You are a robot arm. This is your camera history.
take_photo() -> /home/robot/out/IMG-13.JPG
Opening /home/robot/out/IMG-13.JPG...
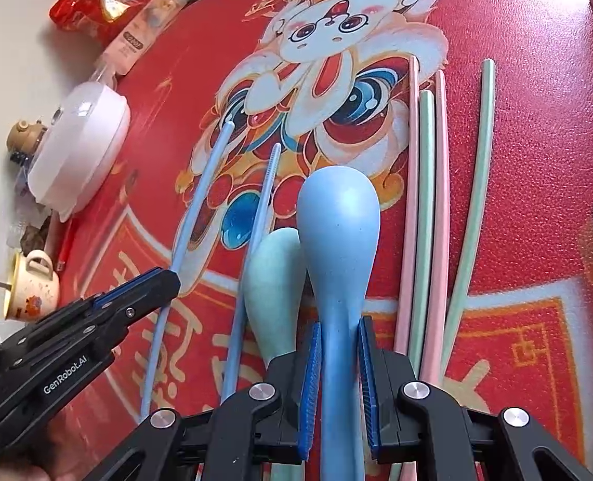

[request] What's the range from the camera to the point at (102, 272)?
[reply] Roughly 30.3 cm.
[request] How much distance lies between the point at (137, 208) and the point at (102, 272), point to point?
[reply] Roughly 8.2 cm.
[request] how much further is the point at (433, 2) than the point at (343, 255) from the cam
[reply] Roughly 7.0 cm.
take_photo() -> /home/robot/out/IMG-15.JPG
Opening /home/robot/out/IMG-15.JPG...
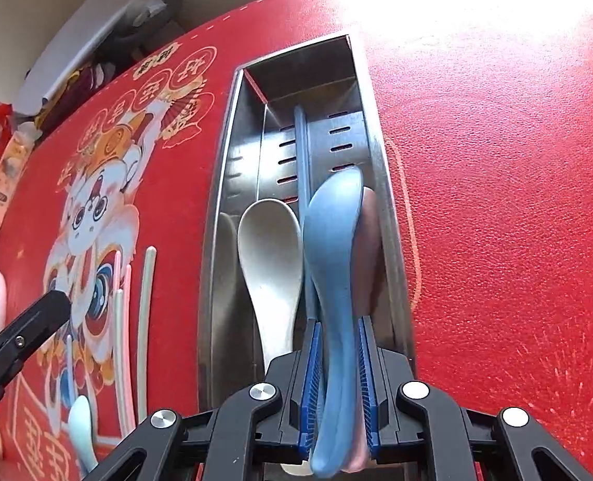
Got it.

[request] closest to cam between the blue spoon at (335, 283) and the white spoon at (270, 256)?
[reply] The blue spoon.
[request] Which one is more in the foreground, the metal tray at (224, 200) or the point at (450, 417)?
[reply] The point at (450, 417).
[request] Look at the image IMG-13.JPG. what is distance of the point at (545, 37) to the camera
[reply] Roughly 13.2 cm.
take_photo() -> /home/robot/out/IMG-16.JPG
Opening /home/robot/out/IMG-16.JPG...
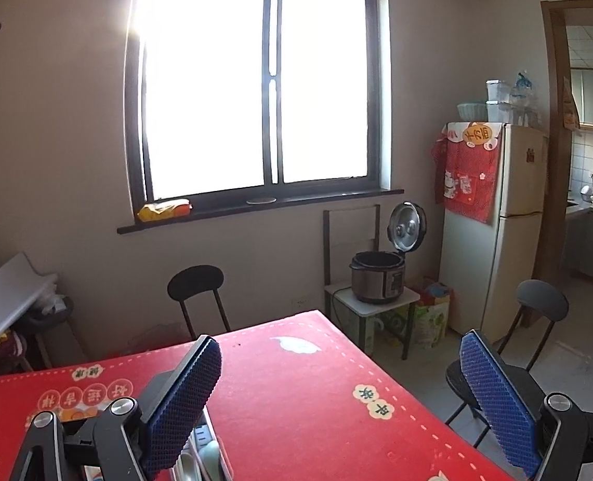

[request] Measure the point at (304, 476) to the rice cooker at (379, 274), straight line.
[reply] Roughly 116.1 cm.
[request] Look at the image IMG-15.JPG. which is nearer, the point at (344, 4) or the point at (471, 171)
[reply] The point at (471, 171).
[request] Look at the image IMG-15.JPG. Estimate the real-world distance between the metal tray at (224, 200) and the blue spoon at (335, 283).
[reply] Roughly 8.5 cm.
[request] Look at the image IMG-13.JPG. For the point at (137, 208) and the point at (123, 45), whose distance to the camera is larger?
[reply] The point at (123, 45).
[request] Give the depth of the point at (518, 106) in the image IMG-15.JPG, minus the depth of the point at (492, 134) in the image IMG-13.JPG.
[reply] 2.9 cm.
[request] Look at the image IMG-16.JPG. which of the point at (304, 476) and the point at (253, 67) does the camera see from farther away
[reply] The point at (253, 67).
